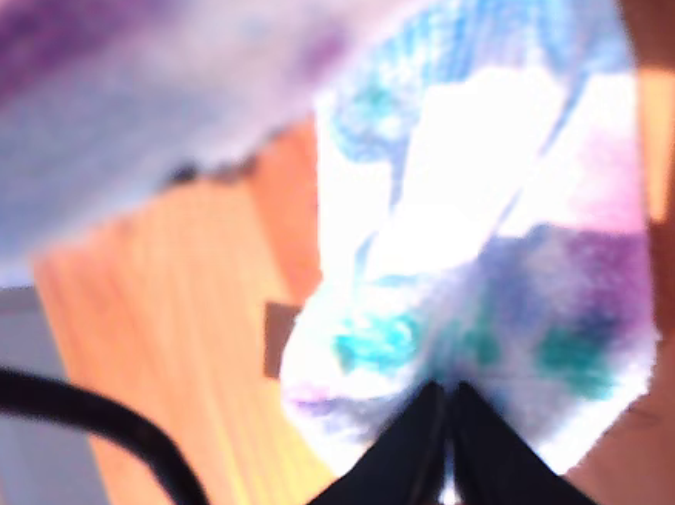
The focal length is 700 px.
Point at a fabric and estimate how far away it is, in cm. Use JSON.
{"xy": [484, 237], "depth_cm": 11.9}
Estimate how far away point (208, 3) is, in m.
0.126
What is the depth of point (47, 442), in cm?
22.3
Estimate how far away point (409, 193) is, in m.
0.121
